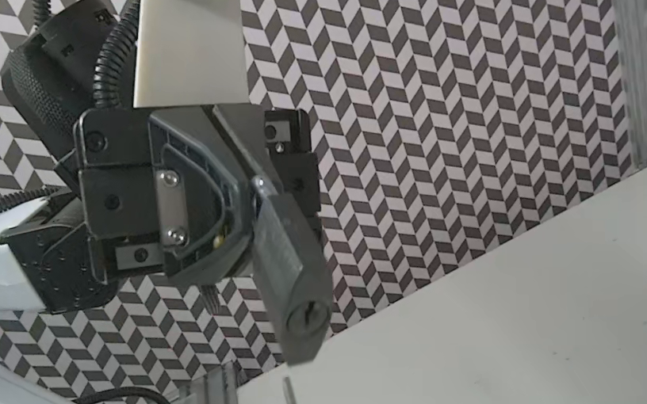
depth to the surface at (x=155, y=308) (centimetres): 74
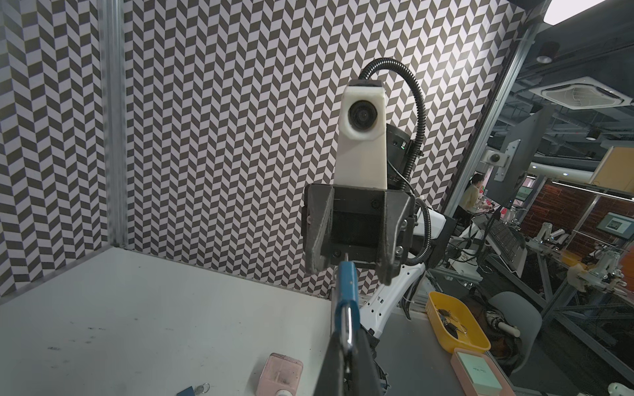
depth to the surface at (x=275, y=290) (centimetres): 72
